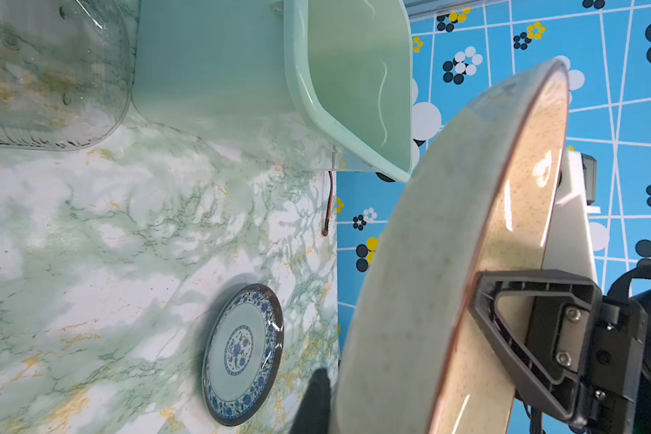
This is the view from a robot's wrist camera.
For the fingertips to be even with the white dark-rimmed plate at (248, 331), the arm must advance 0.279 metres.
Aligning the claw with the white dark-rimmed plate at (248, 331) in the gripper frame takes 0.132 metres to the left and 0.284 metres down.
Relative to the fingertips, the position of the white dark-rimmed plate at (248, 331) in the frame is higher.
